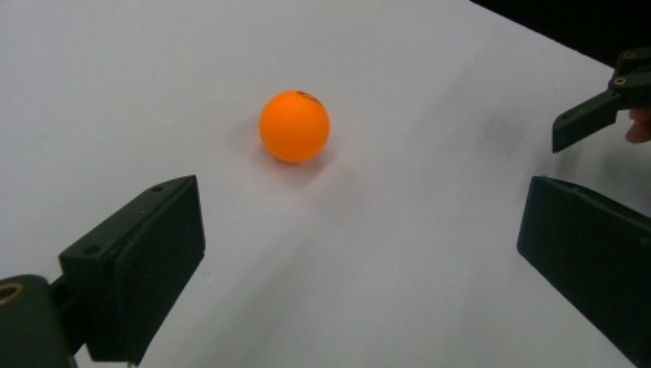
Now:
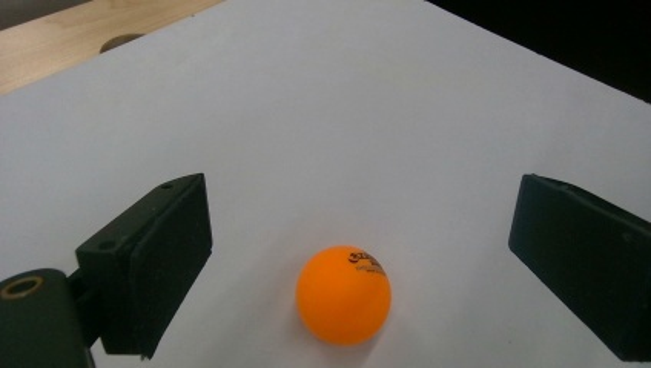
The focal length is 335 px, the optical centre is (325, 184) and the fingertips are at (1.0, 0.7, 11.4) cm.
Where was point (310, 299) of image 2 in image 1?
[270, 125]
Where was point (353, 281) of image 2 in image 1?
[299, 104]
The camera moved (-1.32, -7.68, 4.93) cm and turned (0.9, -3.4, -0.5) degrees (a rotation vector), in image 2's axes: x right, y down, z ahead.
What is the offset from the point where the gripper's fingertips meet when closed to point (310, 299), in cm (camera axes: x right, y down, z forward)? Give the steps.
Match in image 1: (270, 125)
Lens distortion: small
Corrected for the turn = (270, 125) rotated by (-0.9, 3.4, 0.5) degrees = (291, 130)
Disparity in y = 130 - 299 = -169 px
Pixels from centre = 130 - 184 = -54 px
Depth = (focal length × move down - pixels from centre × move ahead) / disparity = (335 × (-7.68) - (-54) × 4.93) / (-169) = (-2572.8 - (-266.22)) / (-169) = -2306.58 / (-169) = 13.6 cm
Right of the camera = (x - centre x) × depth / focal length = (310 - 325) × 13.6 / 335 = -0.6 cm
Down from the camera = (y - centre y) × depth / focal length = (299 - 184) × 13.6 / 335 = 4.7 cm
Offset = (right, down, depth) - fingertips = (-0.6, 4.7, 13.6) - (1.0, 0.7, 11.4) = (-1.6, 4.0, 2.2) cm
Between the fingers? no
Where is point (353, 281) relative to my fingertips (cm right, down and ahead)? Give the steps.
Match in image 1: (299, 104)
Lens distortion: small
Corrected for the turn = (299, 104) rotated by (-0.9, 3.4, 0.5) degrees = (320, 110)
Disparity in y = 110 - 281 = -171 px
Pixels from centre = 110 - 184 = -74 px
Depth = (focal length × move down - pixels from centre × move ahead) / disparity = (335 × (-7.68) - (-74) × 4.93) / (-171) = (-2572.8 - (-364.82)) / (-171) = -2207.98 / (-171) = 12.9 cm
Right of the camera = (x - centre x) × depth / focal length = (353 - 325) × 12.9 / 335 = 1.1 cm
Down from the camera = (y - centre y) × depth / focal length = (281 - 184) × 12.9 / 335 = 3.7 cm
Offset = (right, down, depth) - fingertips = (1.1, 3.7, 12.9) - (1.0, 0.7, 11.4) = (0.1, 3.0, 1.5) cm
Between the fingers? no
